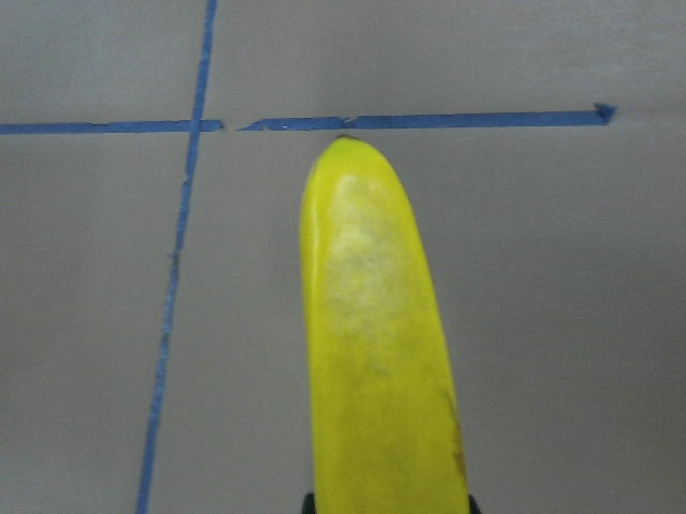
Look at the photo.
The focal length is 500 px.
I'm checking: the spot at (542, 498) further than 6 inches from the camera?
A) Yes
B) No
A
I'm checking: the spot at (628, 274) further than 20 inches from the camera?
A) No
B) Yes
A
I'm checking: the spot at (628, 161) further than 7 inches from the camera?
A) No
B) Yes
B
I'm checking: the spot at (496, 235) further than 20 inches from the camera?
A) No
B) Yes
A
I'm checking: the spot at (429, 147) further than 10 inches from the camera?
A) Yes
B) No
A
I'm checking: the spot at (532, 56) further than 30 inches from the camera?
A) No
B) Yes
A
